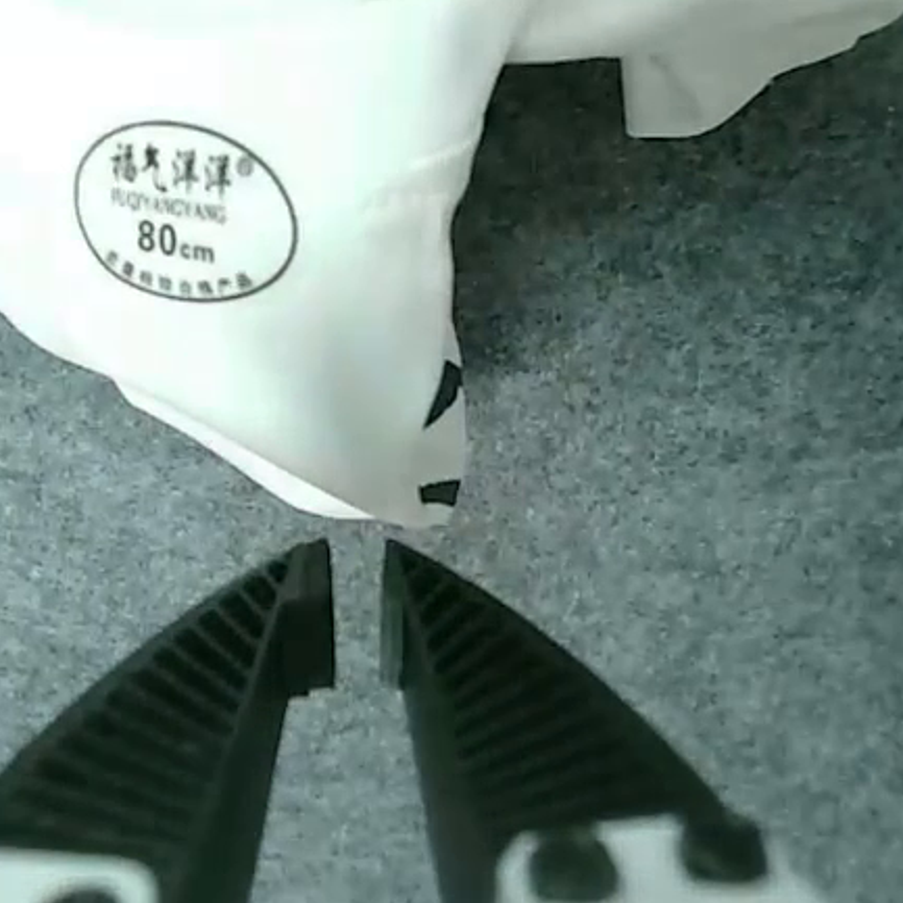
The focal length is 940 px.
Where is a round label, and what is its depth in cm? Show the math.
Pixel: (186, 217)
Opposite edges: (186, 126), (186, 299)
Size in the image = 299 − 126 = 173 px
Real size ≈ 2.1 cm
Depth = focal length × real size ÷ size in the image = 940 × 2.1 ÷ 173 = 11.4 cm
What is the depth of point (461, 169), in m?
0.116
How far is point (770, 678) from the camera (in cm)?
21.4
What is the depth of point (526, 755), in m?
0.091
